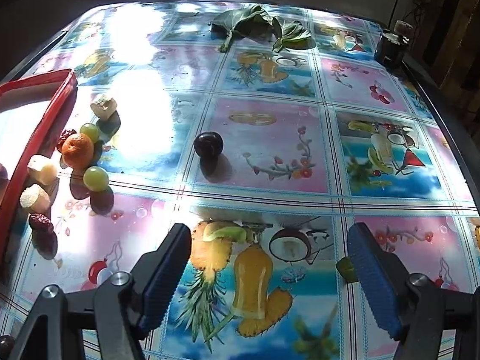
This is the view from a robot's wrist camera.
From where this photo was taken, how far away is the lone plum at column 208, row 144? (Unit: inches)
Around 9.3 in.
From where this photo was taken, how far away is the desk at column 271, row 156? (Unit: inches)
Around 10.2 in.
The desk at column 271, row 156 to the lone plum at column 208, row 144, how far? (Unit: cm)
About 6.3 cm.
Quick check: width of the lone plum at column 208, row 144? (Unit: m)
I'd put it at 0.028 m.
